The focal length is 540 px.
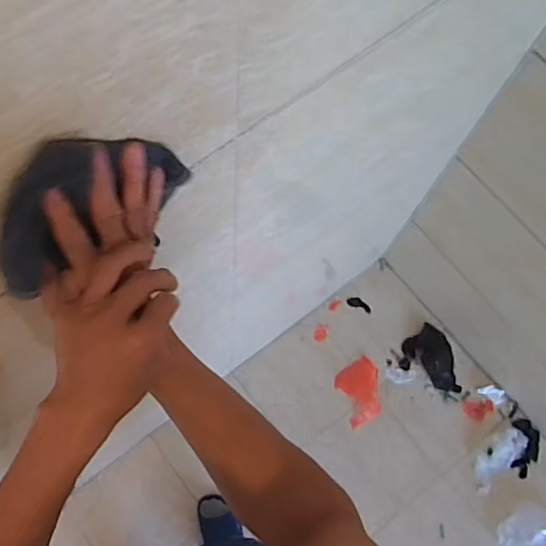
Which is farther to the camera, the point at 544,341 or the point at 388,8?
the point at 544,341

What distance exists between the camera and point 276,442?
0.46 metres

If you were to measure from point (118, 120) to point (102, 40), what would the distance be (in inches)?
2.46

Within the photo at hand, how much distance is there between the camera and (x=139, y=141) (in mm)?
379

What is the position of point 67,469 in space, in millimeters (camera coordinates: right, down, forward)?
(-154, 147, 380)

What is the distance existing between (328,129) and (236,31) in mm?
257

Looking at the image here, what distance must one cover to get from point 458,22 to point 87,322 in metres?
0.51

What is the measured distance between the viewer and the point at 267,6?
14.79 inches

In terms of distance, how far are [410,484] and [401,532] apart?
0.13 metres

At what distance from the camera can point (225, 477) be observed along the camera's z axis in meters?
0.45

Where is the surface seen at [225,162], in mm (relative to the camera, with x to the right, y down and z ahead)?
(-45, -99, 505)

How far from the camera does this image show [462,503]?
147.2cm

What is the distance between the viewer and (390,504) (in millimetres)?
1358

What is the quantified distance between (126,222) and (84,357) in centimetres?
10.6

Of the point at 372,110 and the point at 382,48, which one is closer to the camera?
the point at 382,48

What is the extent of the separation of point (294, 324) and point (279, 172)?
3.129 feet

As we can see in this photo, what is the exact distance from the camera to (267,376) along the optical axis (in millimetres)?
1555

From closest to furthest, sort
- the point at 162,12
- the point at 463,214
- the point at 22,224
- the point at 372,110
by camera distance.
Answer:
the point at 162,12 < the point at 22,224 < the point at 372,110 < the point at 463,214

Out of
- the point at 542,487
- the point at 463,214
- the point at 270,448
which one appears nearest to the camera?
the point at 270,448

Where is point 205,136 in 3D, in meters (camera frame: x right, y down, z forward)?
(-0.056, -0.108, 0.447)

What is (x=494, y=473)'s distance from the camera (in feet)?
4.90

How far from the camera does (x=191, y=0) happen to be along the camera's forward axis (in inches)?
12.68
